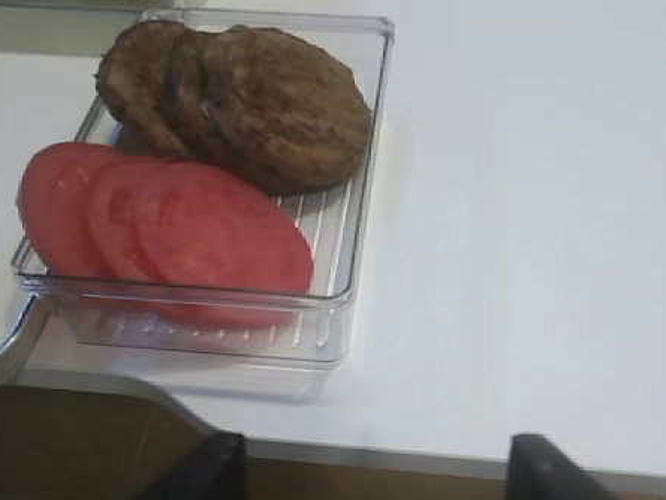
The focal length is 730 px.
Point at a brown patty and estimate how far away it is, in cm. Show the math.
Pixel: (291, 108)
Endpoints: (205, 67), (367, 141)
Size in pixels = sqrt((367 - 205)^2 + (141 - 67)^2) = 178 px
Physical size ≈ 8.6 cm
Depth = focal length * physical size / size in pixels = 730 * 8.6 / 178 = 35.3 cm
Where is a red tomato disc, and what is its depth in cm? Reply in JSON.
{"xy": [57, 172], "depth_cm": 30.0}
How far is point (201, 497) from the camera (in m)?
0.093
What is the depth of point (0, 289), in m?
0.338
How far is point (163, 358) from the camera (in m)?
0.319
